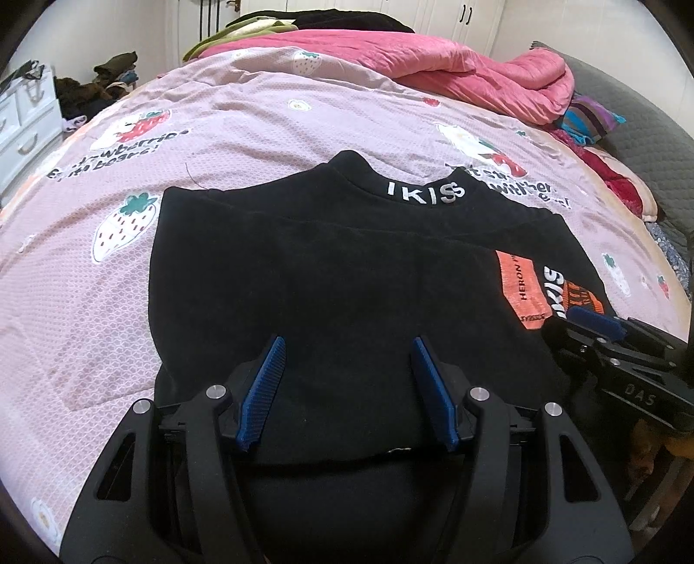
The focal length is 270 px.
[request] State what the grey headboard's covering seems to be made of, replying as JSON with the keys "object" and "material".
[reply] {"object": "headboard covering", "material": "quilted fabric"}
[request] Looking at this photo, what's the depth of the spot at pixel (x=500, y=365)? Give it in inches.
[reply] about 4.9 inches
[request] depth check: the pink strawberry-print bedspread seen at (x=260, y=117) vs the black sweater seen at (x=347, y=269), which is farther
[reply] the pink strawberry-print bedspread
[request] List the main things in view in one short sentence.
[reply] In view are a folded black garment, a strawberry-print bedspread, a bunched pink quilt, a white chest of drawers and black gripper fingers with blue pads.
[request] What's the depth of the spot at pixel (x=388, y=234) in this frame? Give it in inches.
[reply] about 7.0 inches
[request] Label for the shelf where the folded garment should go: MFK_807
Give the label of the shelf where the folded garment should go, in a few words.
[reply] Shelf label MFK_807
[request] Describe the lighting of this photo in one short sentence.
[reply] The scene is evenly lit with soft indoor light, bright enough to see clearly.
